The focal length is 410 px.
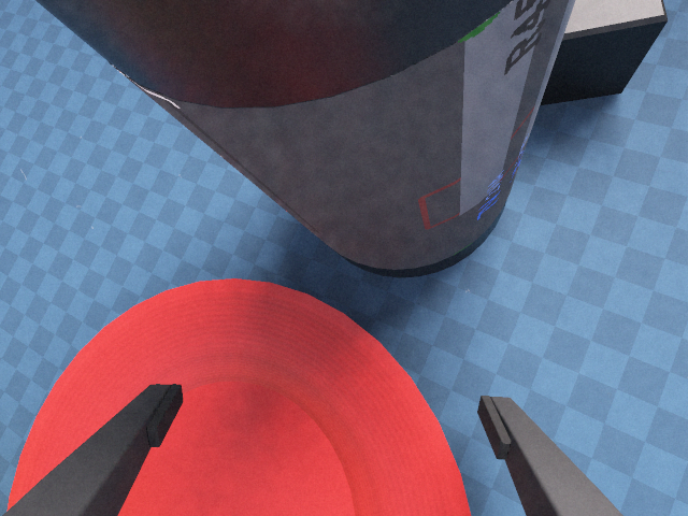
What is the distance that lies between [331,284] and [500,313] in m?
0.056

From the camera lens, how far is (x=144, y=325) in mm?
143

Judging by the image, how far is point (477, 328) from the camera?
127 millimetres

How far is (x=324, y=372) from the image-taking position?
0.126 m

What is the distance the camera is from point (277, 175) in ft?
0.200

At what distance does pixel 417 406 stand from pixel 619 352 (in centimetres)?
6.0

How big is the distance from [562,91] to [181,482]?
0.587ft

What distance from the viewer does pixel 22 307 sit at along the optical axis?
0.581ft

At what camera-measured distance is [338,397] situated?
4.86 inches

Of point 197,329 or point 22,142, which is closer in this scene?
point 197,329

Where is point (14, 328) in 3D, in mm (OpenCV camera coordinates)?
(-142, 30, 176)

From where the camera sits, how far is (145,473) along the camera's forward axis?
0.141m

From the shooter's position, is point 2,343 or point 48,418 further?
point 2,343

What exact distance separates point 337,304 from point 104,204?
11.6 cm

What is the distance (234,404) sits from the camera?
0.453ft

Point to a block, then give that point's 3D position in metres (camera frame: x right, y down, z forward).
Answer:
(603, 47), at (0.071, -0.057, 0.111)

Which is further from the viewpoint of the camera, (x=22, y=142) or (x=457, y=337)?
(x=22, y=142)

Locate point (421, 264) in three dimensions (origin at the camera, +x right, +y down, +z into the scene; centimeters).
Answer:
(2.3, 0.2, 11.9)
